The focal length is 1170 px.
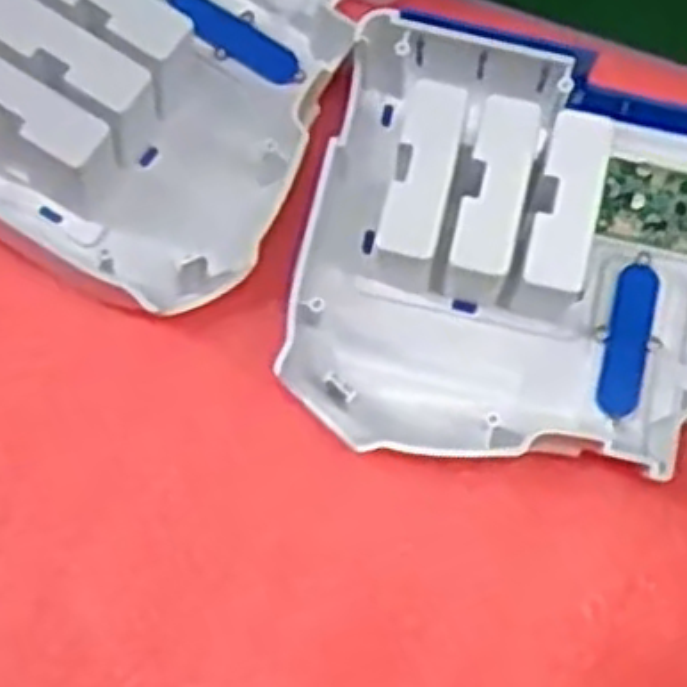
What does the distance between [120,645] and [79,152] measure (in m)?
0.159

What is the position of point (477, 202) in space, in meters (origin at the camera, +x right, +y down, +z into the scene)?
(0.043, -0.045, 0.367)

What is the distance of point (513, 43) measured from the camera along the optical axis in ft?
1.274

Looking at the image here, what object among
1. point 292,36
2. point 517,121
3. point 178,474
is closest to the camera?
point 517,121

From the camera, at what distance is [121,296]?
16.51 inches

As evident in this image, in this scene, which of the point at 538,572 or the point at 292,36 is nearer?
the point at 538,572

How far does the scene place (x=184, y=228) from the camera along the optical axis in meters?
0.436

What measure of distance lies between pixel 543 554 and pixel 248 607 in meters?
0.099

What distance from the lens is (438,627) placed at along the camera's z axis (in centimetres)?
38.1

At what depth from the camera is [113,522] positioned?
0.403 meters

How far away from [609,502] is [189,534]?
0.464 feet

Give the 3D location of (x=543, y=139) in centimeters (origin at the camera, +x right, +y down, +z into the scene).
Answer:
(6.5, -6.6, 37.2)

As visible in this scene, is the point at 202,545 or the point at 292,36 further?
the point at 292,36

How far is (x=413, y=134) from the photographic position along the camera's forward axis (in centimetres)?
36.9

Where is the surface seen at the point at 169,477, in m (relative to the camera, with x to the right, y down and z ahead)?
(-0.059, 0.046, 0.408)

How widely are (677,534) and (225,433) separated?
15.7 centimetres

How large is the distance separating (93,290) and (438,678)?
179mm

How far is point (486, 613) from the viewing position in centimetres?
38.3

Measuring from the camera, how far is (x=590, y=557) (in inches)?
15.25

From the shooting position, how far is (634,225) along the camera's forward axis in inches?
16.39

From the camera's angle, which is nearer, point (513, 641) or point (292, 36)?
point (513, 641)

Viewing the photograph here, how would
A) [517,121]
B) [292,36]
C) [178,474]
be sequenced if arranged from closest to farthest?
[517,121] < [178,474] < [292,36]

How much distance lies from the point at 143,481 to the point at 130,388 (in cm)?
3.3
